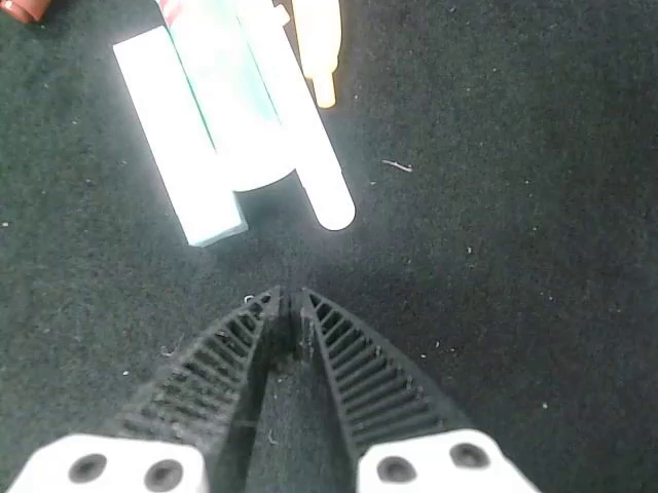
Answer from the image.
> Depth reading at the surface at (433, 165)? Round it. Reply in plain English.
The camera depth at the surface at (433, 165) is 16 cm.
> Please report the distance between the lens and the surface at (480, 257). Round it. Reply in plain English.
The surface at (480, 257) has a depth from the camera of 16 cm.
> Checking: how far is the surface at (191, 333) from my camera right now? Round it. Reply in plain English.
The surface at (191, 333) has a depth from the camera of 15 cm.
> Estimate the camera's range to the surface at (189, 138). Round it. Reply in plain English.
Seen from the camera, the surface at (189, 138) lies at a depth of 15 cm.
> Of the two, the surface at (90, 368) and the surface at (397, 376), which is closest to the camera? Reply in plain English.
In the depth comparison of the surface at (90, 368) and the surface at (397, 376), the closer one is the surface at (397, 376).
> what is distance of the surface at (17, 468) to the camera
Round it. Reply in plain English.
The surface at (17, 468) is at a depth of 15 cm.
